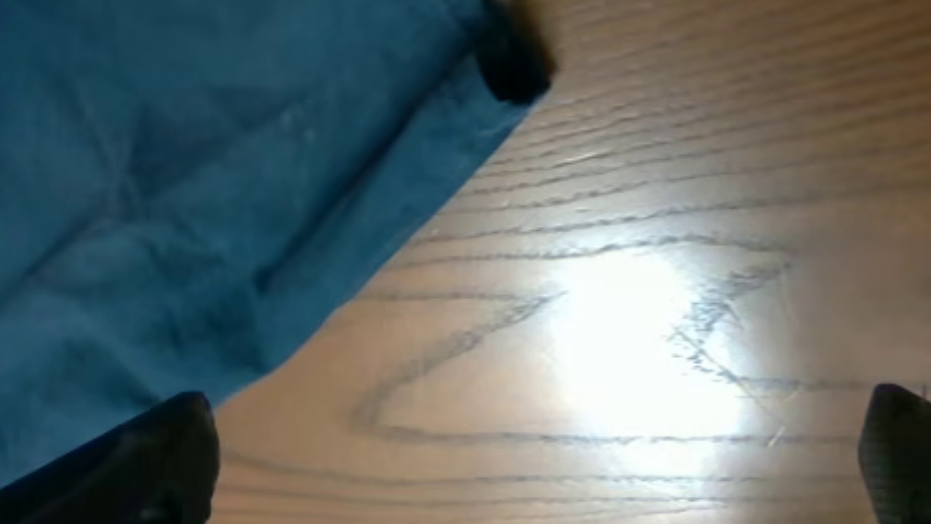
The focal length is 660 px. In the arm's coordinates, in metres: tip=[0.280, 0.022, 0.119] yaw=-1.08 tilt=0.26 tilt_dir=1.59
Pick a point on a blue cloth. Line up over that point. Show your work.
Blue cloth: pixel (218, 74)
Going straight down, the gripper lands at: (629, 191)
Gap right in the image ≈ -0.152 m
Gap up in the image ≈ 0.034 m
Image right, in the arm's axes = (cos(yaw), sin(yaw)) = (cos(-1.08), sin(-1.08)) = (0.471, -0.882)
Image up, in the arm's axes = (-sin(yaw), cos(yaw)) = (0.882, 0.471)
Move = gap right · image right + gap up · image up = -0.152 · (0.471, -0.882) + 0.034 · (0.882, 0.471) = (-0.042, 0.150) m
Goal = tip + move = (0.280, 0.022) + (-0.042, 0.150) = (0.238, 0.172) m
Length of the move = √((-0.042)² + 0.150²) = 0.156 m
Lined up to begin with (within 0.02 m)? 0.156 ≥ 0.02, so no
